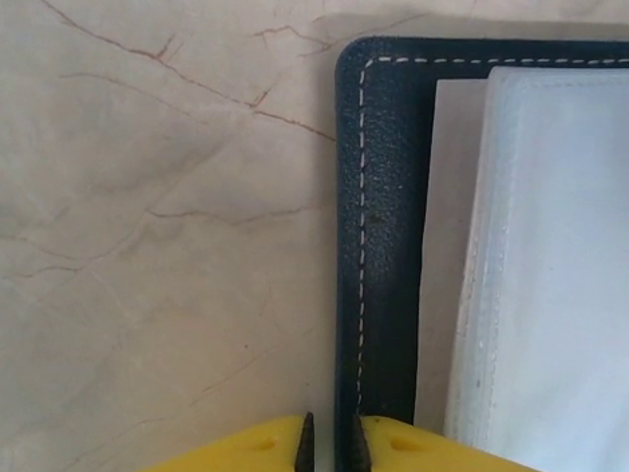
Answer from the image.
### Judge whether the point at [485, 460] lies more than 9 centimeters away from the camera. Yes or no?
no

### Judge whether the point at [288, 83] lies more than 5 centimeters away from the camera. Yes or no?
yes

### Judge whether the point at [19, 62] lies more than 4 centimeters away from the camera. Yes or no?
yes

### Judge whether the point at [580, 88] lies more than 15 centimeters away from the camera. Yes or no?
no

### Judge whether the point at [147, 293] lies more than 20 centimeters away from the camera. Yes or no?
no

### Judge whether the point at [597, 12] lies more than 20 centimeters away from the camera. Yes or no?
no

